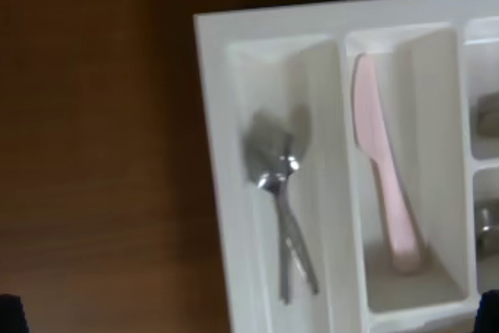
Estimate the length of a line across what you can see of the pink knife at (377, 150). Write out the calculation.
True span ≈ 16.8 cm
Opposite edges: (356, 66), (409, 272)
Span in the image = √((409 − 356)² + (272 − 66)²) = 213 px
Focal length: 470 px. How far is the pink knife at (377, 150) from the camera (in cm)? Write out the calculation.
Depth = focal length × true span / span in the image = 470 × 16.8 / 213 = 37.1 cm
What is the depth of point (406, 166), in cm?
37.3
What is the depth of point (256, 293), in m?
0.354
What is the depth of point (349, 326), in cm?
35.3
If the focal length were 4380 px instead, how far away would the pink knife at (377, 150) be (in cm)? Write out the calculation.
Depth = focal length × true span / span in the image = 4380 × 16.8 / 213 = 345.5 cm
